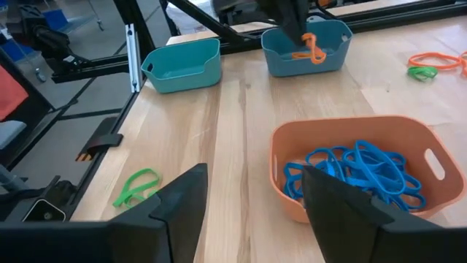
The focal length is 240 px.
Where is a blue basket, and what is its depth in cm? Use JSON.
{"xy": [331, 31], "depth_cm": 46.0}
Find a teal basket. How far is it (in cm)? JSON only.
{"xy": [180, 66], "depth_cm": 52.7}
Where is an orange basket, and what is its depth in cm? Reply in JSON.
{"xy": [398, 134], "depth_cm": 25.2}
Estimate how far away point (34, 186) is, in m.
1.477
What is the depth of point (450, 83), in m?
0.353
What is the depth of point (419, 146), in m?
0.236
